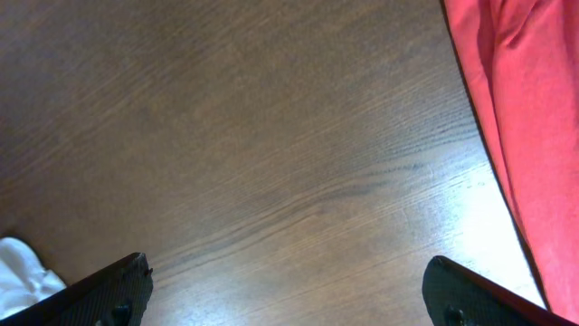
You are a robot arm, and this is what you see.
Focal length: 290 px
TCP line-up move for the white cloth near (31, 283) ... Left 0.305 m; down 0.204 m
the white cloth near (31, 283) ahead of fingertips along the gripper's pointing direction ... 0.180 m
